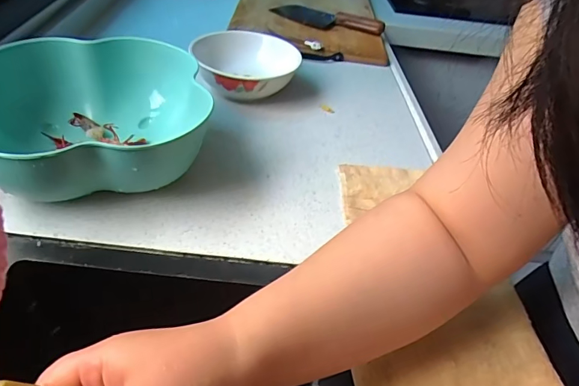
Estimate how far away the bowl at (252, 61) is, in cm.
64.4
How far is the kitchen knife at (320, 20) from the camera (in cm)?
87.7
